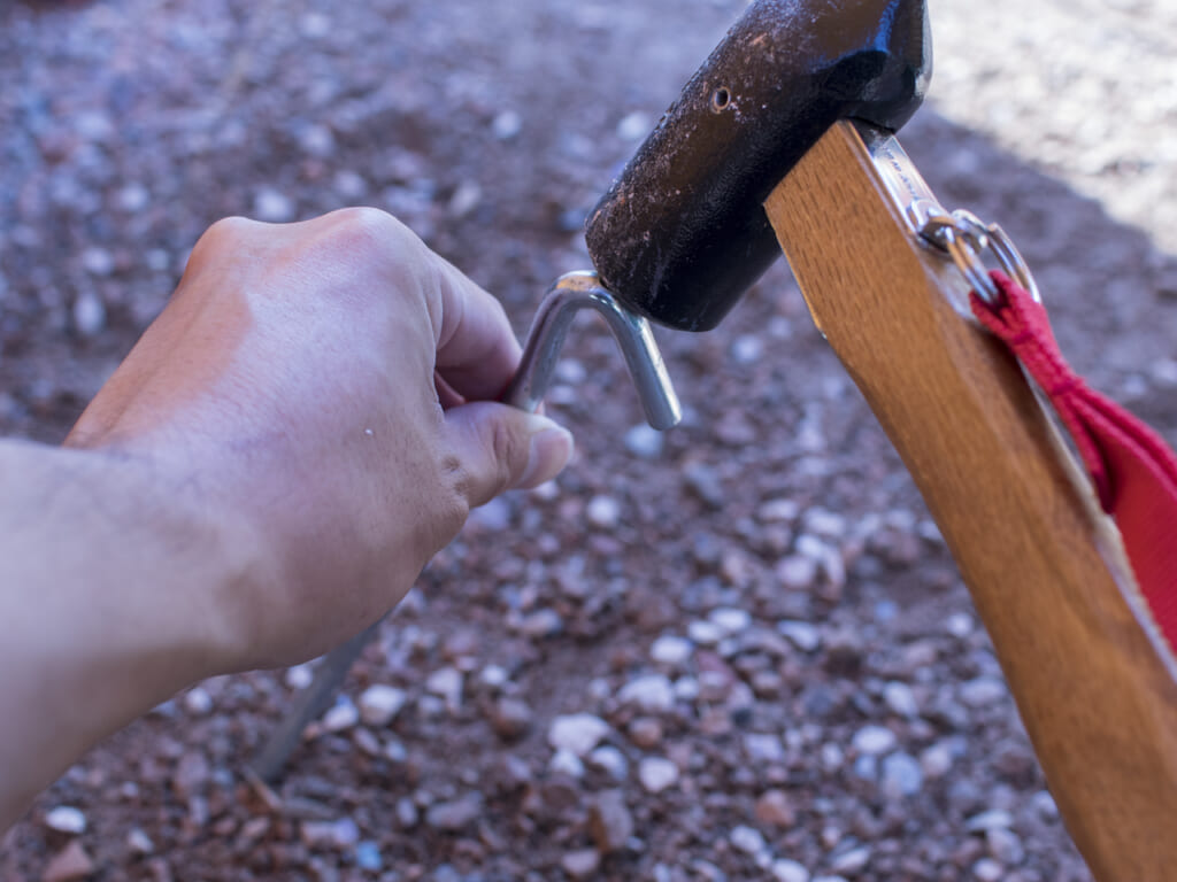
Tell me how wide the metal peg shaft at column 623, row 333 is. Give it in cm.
3.0
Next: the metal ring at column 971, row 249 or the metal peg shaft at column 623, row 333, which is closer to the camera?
metal ring
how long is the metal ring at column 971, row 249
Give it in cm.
2.6
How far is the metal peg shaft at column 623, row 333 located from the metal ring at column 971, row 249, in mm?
85
